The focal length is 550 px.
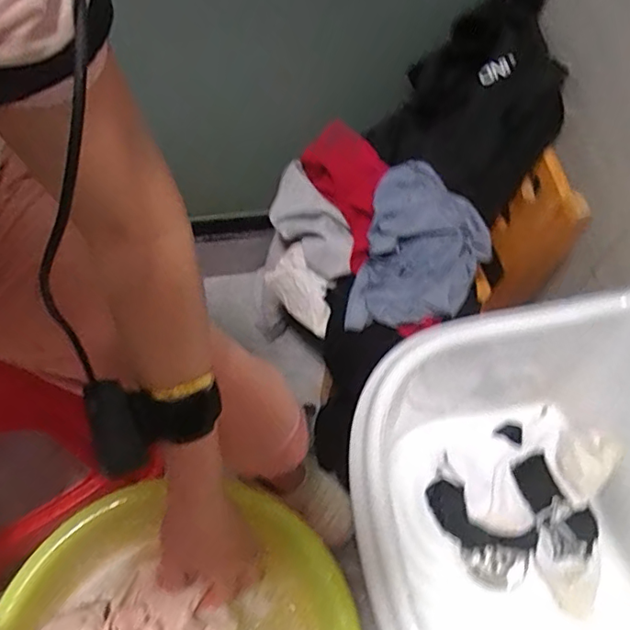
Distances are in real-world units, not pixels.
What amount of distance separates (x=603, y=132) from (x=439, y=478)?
458mm

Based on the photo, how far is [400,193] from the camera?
738mm

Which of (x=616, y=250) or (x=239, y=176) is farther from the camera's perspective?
(x=239, y=176)

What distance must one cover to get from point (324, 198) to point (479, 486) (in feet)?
1.461

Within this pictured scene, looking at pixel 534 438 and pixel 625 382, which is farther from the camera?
pixel 534 438

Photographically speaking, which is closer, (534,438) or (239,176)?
(534,438)

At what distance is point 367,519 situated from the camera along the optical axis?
48.9 cm

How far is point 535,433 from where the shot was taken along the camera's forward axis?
2.342 feet

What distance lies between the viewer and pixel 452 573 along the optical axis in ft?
2.243

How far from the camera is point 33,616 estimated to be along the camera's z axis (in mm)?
529

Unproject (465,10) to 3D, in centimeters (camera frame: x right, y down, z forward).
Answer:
(19.8, -40.1, 72.3)

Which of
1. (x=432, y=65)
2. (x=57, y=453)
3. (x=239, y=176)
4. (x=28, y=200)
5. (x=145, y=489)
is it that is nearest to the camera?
(x=28, y=200)

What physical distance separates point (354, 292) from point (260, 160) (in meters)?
0.392

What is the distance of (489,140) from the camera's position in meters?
0.724

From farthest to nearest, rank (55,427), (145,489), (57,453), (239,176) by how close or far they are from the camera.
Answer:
(239,176) > (57,453) > (55,427) > (145,489)

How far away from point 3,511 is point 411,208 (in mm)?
780

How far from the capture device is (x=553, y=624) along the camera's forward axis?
64.5cm

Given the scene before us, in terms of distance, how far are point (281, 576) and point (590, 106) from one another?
62.7 cm

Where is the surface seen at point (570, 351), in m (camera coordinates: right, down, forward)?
(0.314, 0.045, 0.674)

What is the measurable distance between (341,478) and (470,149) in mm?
564

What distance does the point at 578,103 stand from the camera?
2.148 feet

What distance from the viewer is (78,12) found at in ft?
0.786

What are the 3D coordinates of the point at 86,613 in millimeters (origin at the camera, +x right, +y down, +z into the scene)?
(-229, 300, 551)
